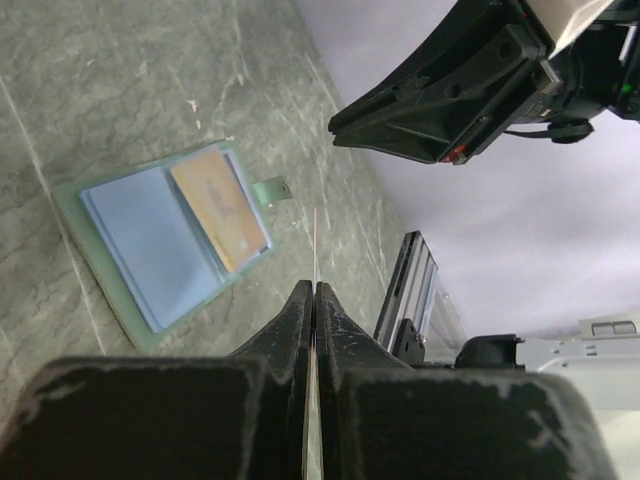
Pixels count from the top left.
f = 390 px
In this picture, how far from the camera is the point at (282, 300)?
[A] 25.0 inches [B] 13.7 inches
B
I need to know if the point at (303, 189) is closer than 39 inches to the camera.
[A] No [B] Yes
B
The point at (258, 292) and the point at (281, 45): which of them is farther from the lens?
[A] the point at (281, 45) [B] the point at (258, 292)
A
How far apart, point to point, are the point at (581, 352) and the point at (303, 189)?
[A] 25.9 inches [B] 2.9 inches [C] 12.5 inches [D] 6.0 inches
C
